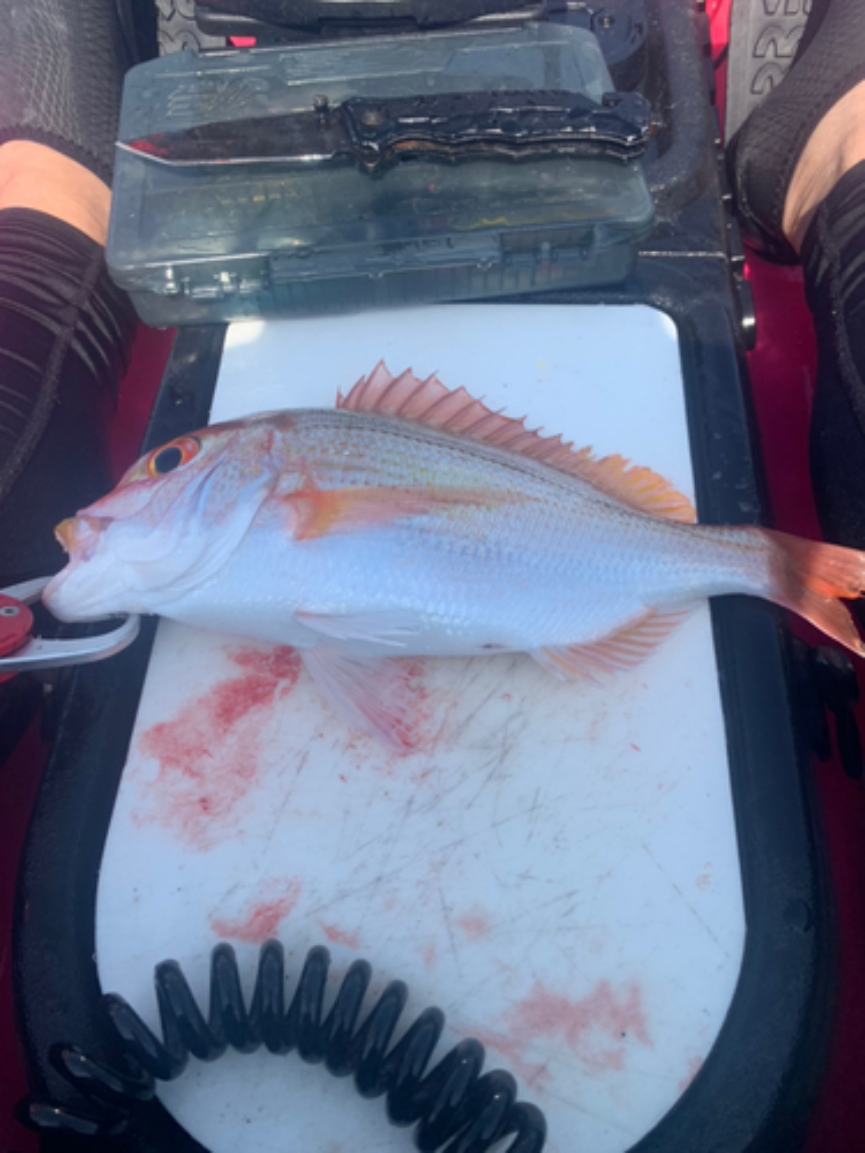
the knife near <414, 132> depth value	17.3 inches
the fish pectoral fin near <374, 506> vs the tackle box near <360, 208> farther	the tackle box
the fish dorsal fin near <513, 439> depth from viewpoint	16.2 inches
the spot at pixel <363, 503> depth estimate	15.0 inches
